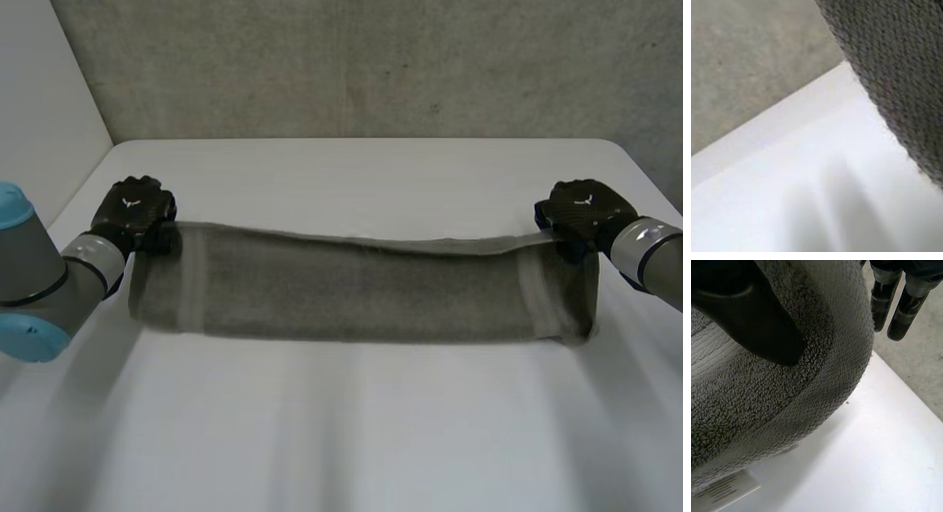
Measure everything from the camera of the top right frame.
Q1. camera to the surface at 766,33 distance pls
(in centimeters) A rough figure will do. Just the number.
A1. 56

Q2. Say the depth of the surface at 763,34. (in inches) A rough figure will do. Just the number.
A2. 22

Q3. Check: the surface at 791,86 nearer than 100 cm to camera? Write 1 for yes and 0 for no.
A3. 1

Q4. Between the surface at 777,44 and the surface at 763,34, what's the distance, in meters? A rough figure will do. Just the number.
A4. 0.02

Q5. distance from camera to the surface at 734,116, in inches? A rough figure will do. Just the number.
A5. 23

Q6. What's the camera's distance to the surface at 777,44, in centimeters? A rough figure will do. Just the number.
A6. 56

